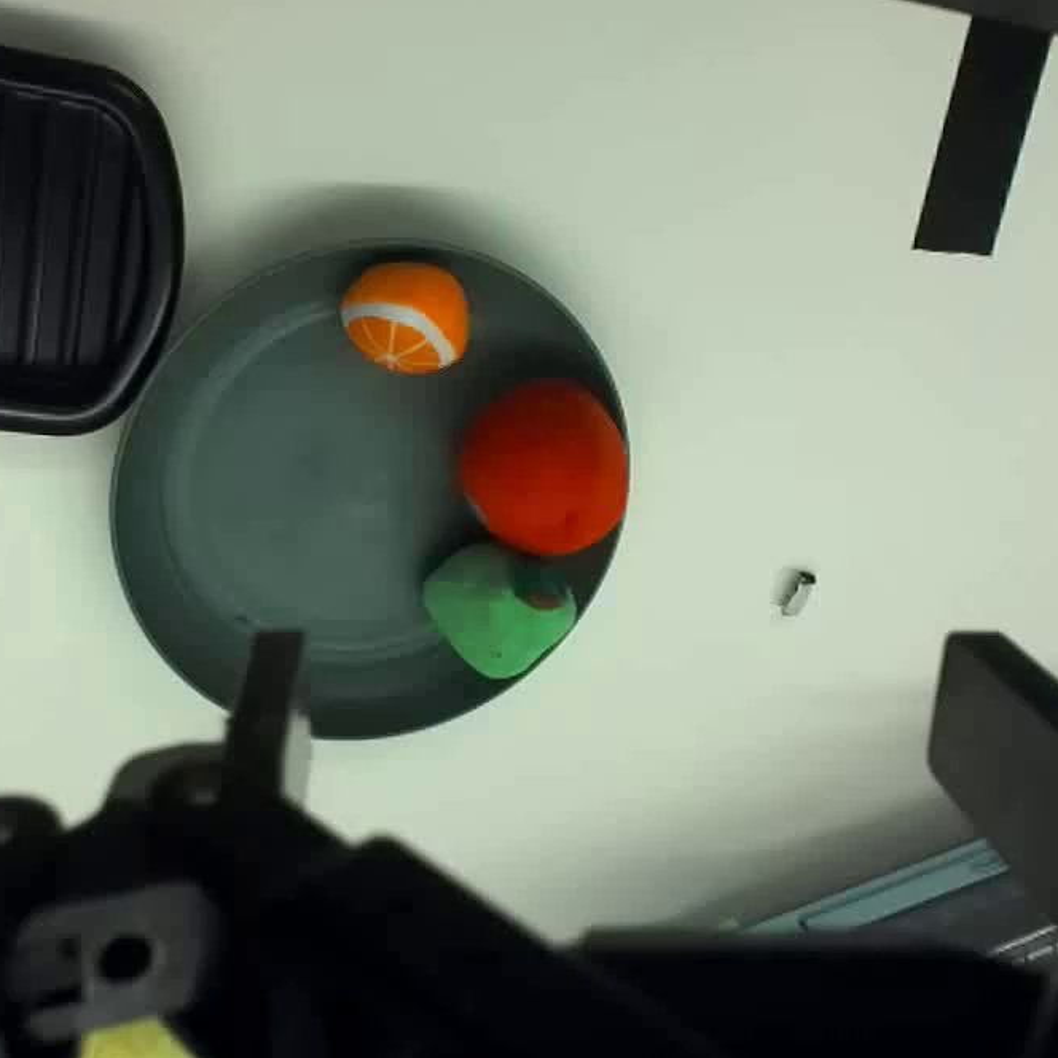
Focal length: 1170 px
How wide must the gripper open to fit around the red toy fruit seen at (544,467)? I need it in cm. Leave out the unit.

7.4

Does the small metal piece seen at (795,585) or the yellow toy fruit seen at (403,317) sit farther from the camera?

small metal piece

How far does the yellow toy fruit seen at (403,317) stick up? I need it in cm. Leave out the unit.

5.6

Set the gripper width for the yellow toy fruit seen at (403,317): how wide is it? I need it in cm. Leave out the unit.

5.5

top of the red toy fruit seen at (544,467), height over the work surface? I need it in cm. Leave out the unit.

7.8

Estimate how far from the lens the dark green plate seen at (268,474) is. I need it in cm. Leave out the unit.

55.5

